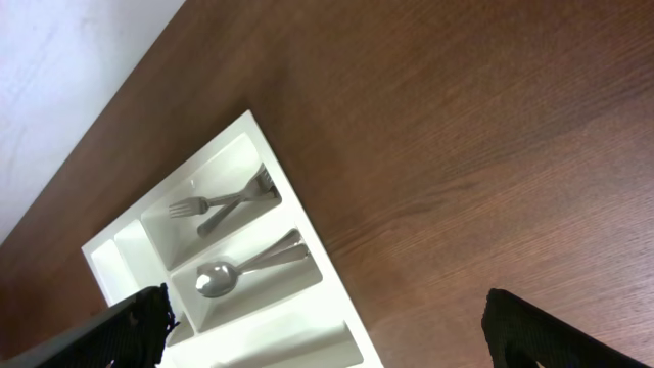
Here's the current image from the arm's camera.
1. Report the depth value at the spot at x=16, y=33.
391 millimetres.
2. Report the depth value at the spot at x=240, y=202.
468 millimetres.
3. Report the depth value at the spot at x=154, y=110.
528 millimetres.
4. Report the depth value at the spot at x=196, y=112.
491 millimetres.
